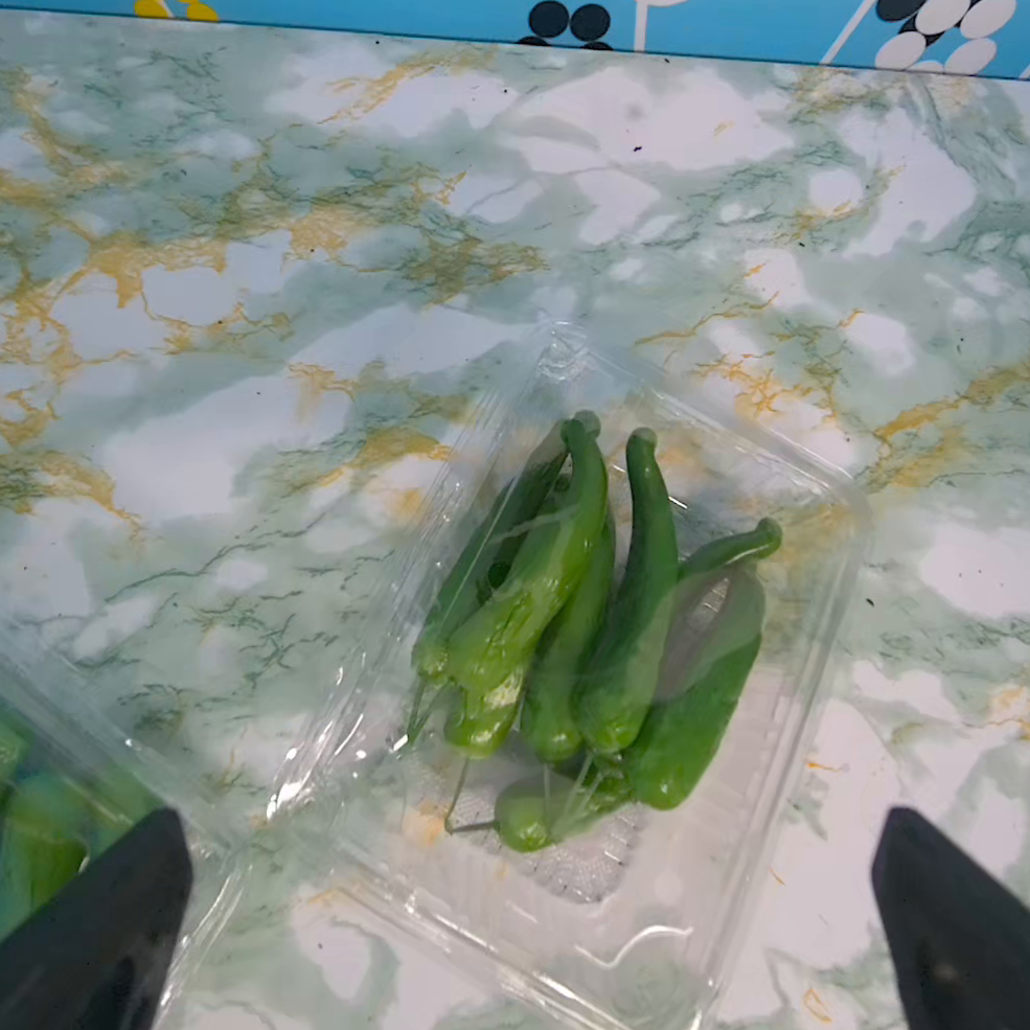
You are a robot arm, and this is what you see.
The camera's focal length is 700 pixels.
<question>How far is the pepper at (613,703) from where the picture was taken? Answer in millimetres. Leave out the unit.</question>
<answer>217</answer>
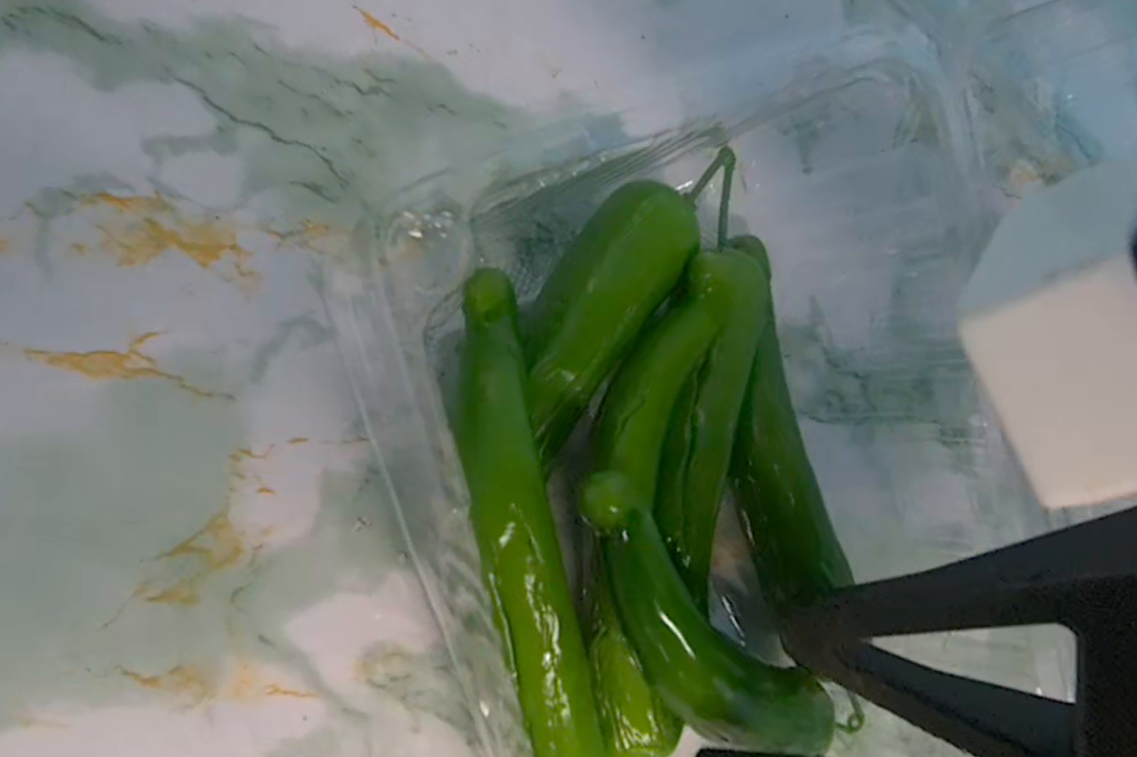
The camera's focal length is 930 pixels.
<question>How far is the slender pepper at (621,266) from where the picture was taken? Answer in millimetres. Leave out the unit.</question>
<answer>191</answer>
